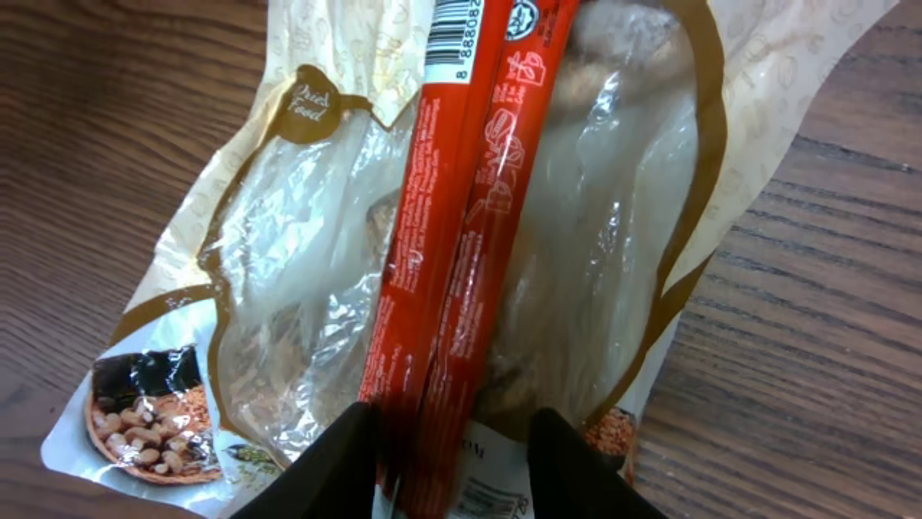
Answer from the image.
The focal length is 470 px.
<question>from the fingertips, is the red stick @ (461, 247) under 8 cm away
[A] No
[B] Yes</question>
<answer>B</answer>
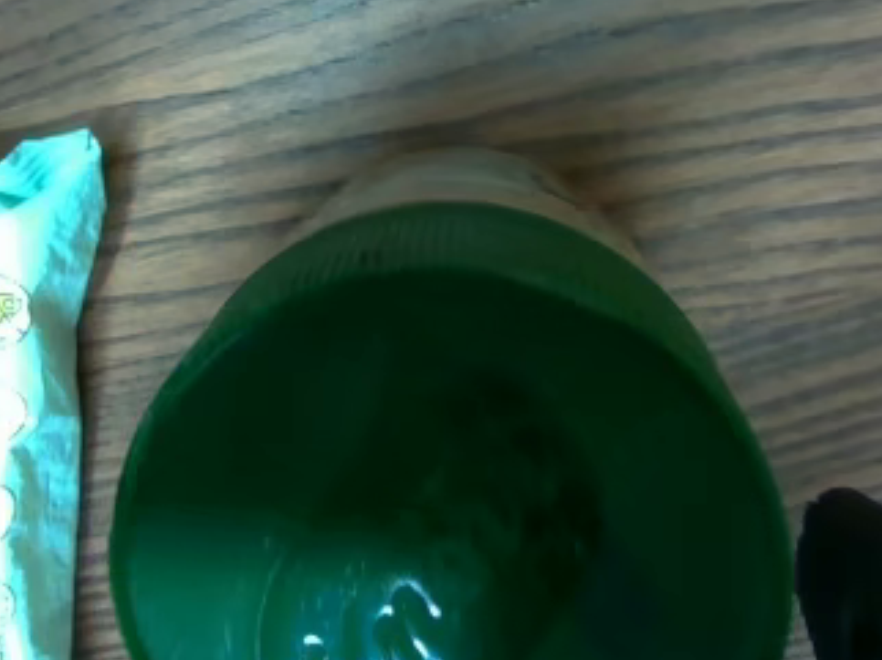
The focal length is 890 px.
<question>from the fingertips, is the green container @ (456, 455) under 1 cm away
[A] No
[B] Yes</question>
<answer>A</answer>
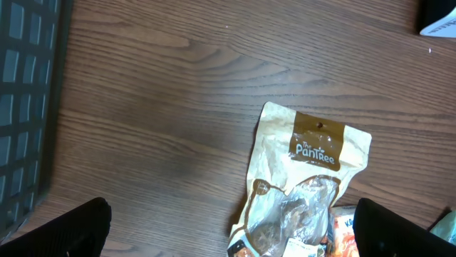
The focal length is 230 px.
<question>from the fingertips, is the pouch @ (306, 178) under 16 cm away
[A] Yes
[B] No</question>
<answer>B</answer>
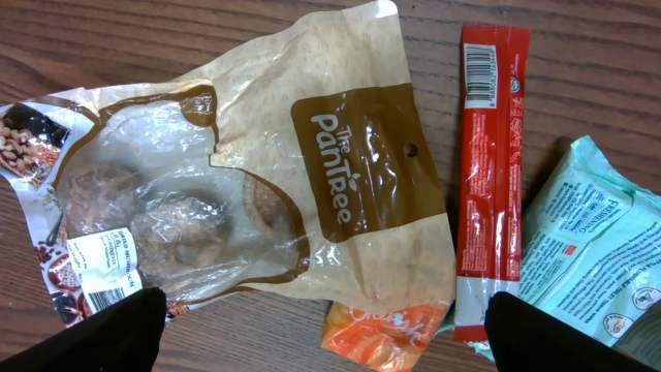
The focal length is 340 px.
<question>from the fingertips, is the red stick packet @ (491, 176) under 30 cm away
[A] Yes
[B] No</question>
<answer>A</answer>
